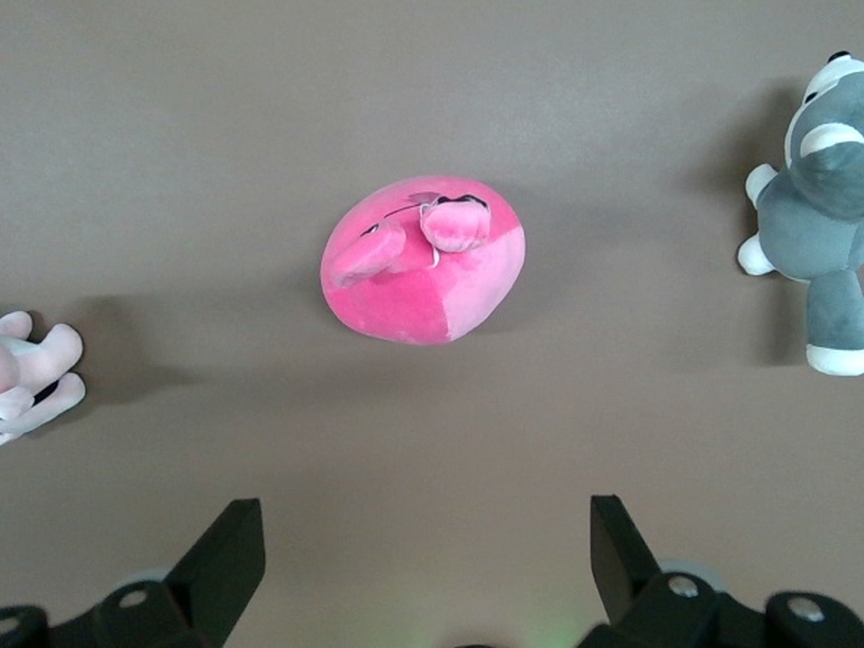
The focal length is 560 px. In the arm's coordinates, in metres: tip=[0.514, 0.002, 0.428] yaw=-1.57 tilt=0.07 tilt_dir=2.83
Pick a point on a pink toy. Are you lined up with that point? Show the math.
Pink toy: at (424, 258)
Where the gripper would land: (455, 311)
Offset right in the picture ≈ -0.022 m
Offset up in the picture ≈ 0.046 m
Picture right, in the arm's axes = (cos(yaw), sin(yaw)) = (cos(-1.57), sin(-1.57)) = (0.001, -1.000)
Picture up, in the arm's axes = (-sin(yaw), cos(yaw)) = (1.000, 0.001)
Move = offset right * picture right + offset up * picture up = -0.022 * (0.001, -1.000) + 0.046 * (1.000, 0.001) = (0.046, 0.022) m
Goal = tip + move = (0.514, 0.002) + (0.046, 0.022) = (0.560, 0.024) m
Distance to move = sqrt(0.046^2 + 0.022^2) = 0.051 m
Lined up (within 0.02 m)? 0.051 >= 0.02, so no
